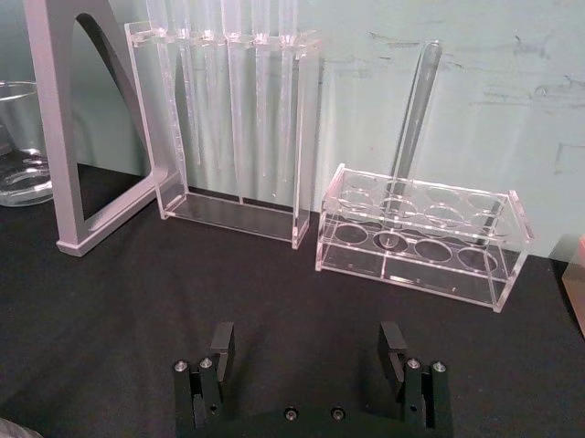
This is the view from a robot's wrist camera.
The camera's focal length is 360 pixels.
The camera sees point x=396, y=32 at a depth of 290 mm.
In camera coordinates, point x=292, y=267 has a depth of 325 mm.
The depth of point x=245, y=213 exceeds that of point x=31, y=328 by 130 mm.
